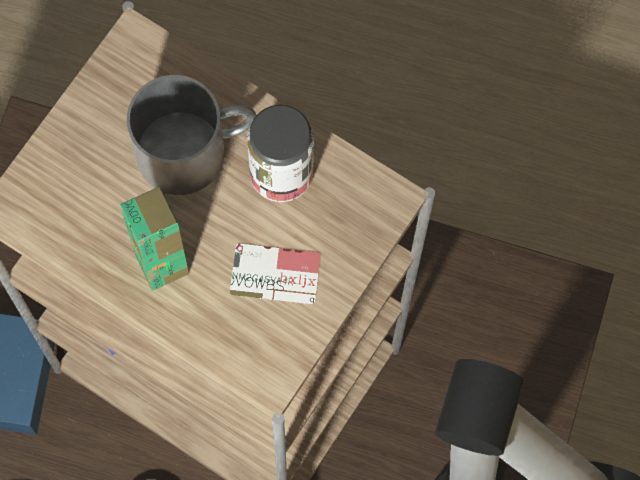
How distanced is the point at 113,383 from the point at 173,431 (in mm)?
107

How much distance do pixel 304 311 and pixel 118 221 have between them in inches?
8.31

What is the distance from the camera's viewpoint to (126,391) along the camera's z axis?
2.517 m

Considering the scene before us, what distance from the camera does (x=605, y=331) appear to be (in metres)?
3.189

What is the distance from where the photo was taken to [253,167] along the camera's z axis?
5.931ft

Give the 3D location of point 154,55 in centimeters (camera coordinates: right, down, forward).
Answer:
(-17.3, -19.3, 191.8)

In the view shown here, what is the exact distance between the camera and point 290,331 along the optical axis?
1.835 m

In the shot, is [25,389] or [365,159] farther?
[25,389]

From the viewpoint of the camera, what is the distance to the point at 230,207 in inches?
73.67

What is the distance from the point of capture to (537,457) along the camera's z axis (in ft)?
6.409

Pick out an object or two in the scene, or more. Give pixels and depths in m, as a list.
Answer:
- card (275,273): 1.851 m
- box (155,238): 1.693 m

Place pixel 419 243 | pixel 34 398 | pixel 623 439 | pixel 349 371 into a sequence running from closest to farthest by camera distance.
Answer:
1. pixel 419 243
2. pixel 349 371
3. pixel 34 398
4. pixel 623 439

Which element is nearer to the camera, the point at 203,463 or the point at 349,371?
the point at 349,371

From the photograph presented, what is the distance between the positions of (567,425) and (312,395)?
0.596 metres

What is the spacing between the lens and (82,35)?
10.948 feet

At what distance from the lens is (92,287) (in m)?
1.846

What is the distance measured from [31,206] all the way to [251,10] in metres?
1.543

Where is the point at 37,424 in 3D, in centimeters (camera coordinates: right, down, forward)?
(-38.6, 25.2, 250.8)
